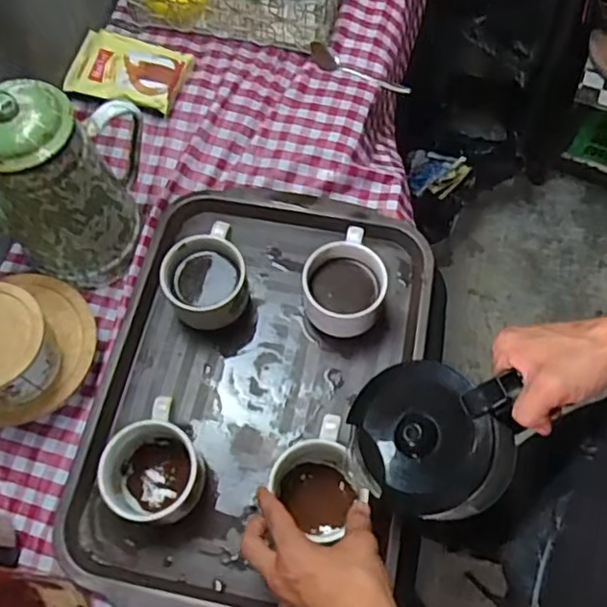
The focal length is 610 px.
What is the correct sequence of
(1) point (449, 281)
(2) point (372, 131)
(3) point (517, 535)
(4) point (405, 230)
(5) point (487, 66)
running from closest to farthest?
1. (3) point (517, 535)
2. (4) point (405, 230)
3. (2) point (372, 131)
4. (5) point (487, 66)
5. (1) point (449, 281)

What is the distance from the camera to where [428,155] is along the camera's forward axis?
1.331 m

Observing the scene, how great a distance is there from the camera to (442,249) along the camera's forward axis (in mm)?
1403

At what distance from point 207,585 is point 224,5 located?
605 mm

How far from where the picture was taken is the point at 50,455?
1.883 ft

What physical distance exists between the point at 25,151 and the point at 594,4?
3.507 ft

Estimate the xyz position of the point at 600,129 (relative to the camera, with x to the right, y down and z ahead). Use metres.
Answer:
(0.633, -0.371, 1.303)

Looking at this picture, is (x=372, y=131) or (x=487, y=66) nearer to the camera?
(x=372, y=131)

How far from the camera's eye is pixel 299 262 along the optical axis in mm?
652

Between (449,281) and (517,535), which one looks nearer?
(517,535)

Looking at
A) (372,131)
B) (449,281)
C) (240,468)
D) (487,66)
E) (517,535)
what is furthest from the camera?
(449,281)

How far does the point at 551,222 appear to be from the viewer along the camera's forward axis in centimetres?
147.1

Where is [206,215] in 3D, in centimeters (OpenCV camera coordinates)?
(-10.7, -9.6, 66.8)

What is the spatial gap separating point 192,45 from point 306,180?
0.224m

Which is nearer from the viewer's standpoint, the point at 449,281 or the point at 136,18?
the point at 136,18

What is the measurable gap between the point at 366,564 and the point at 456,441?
0.112 m

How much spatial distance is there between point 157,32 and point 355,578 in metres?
0.644

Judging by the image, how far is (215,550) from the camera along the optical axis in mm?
548

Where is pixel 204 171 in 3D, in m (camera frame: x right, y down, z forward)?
(-0.112, -0.148, 0.687)

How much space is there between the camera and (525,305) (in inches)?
54.71

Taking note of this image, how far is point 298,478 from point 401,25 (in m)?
0.570

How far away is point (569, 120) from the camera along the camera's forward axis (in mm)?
1330

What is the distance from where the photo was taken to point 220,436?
0.583 metres
